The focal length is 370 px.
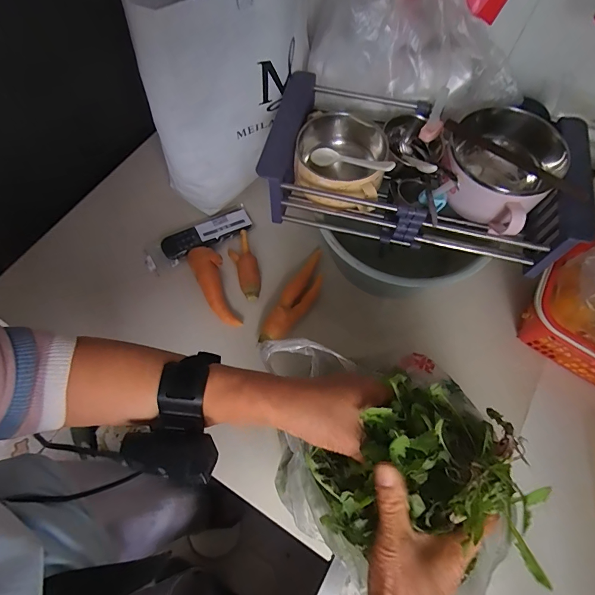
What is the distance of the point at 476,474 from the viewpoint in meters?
0.26

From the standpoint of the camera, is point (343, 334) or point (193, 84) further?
point (343, 334)

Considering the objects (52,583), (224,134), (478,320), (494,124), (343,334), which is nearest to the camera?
(52,583)

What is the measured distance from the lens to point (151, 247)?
2.039 feet

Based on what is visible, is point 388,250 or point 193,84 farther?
point 388,250

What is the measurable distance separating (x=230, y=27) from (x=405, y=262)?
40.8cm

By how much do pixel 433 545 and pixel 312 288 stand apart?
36.3 cm

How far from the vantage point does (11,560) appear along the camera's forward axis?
0.23 metres

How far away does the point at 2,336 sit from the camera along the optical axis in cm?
26.2

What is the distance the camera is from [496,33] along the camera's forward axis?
53.2 centimetres

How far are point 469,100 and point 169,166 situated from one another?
1.440ft

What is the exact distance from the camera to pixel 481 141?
0.48m

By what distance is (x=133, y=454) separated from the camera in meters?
0.29

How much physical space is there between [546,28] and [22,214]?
0.86 meters

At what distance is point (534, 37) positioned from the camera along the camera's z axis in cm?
51.1

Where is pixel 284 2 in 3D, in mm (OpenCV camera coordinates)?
(-15, -326, 408)

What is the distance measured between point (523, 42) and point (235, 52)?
40.7 centimetres

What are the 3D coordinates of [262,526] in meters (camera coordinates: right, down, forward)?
(-0.102, 0.673, 1.087)

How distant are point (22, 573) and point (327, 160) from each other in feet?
1.66

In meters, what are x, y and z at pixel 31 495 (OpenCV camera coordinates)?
(-0.263, 0.196, 0.366)

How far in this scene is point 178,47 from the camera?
0.37 metres

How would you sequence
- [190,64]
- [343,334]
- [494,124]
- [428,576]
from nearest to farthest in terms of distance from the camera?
[428,576]
[190,64]
[494,124]
[343,334]
